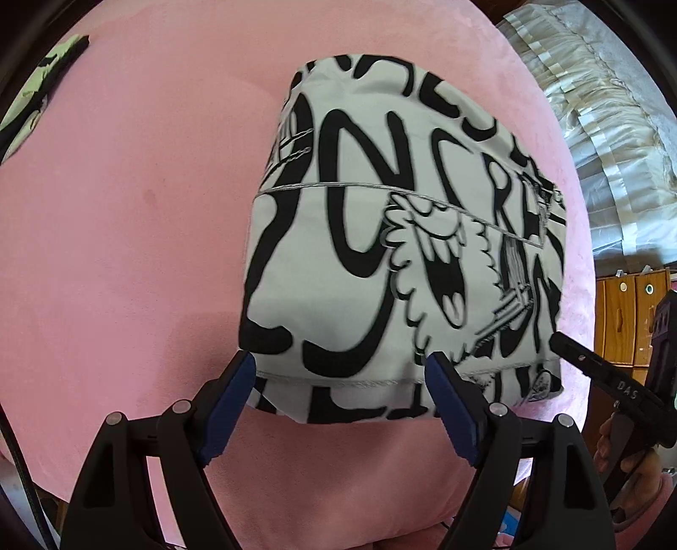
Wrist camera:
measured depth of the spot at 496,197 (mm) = 185
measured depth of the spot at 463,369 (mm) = 155
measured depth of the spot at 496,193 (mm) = 185
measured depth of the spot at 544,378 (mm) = 183
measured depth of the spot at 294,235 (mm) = 138
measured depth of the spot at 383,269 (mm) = 145
